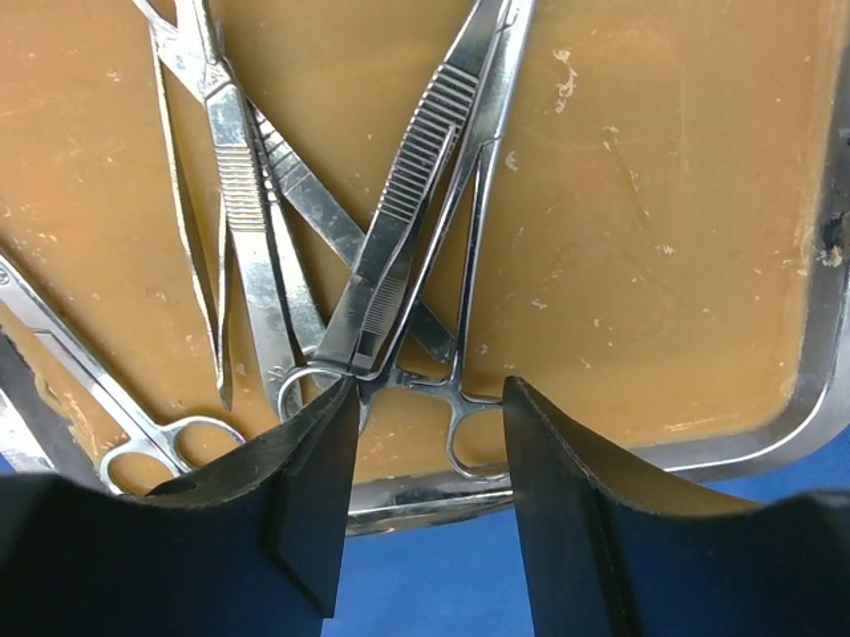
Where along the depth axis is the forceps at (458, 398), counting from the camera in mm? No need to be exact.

160 mm

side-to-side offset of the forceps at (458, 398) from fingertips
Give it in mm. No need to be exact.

Right 8 mm

